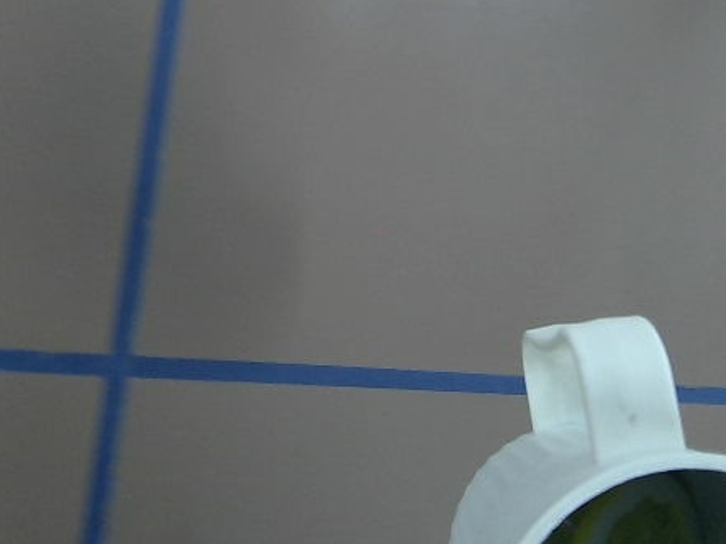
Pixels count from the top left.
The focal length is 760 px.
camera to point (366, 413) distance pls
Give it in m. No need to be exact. Approximately 0.38 meters.
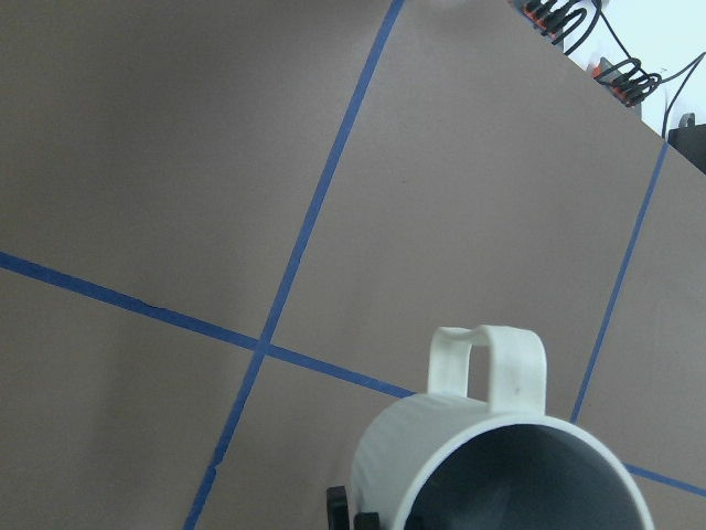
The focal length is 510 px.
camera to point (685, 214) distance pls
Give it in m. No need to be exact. Approximately 0.67 meters.
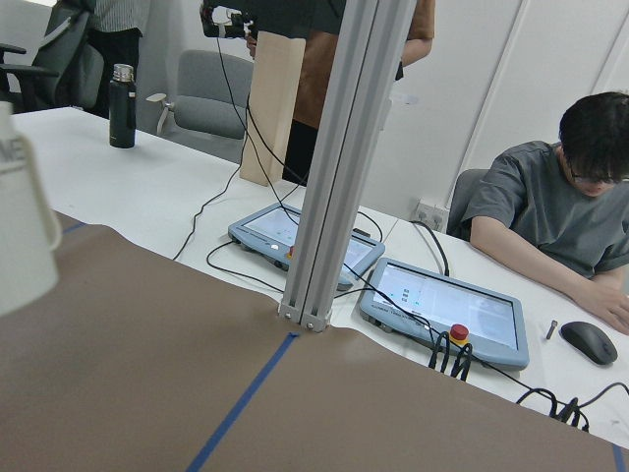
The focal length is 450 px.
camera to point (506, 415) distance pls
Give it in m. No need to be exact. Approximately 0.54 meters.
